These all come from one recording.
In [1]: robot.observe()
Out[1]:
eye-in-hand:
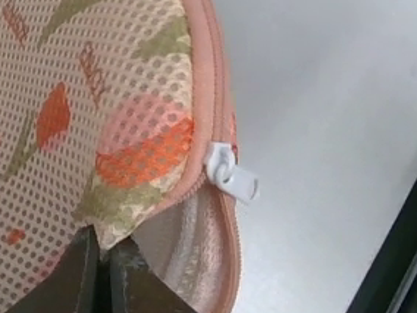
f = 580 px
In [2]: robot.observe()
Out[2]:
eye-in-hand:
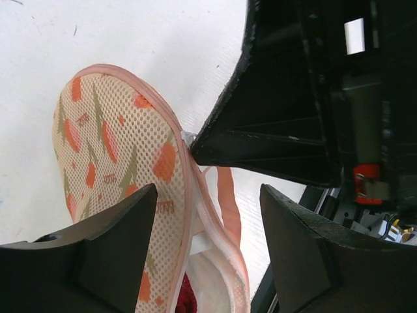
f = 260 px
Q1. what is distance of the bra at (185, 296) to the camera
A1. Approx. 215 mm.

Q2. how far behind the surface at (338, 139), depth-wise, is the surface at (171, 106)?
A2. Approx. 231 mm.

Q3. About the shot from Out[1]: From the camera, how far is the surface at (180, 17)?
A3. Approx. 146 mm.

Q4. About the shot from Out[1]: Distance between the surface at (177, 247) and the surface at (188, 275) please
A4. Approx. 8 mm.

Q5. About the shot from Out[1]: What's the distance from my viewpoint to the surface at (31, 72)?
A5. Approx. 166 mm.

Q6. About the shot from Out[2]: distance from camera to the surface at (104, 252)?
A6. Approx. 80 mm.

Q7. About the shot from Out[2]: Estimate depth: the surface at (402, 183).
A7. Approx. 79 mm.

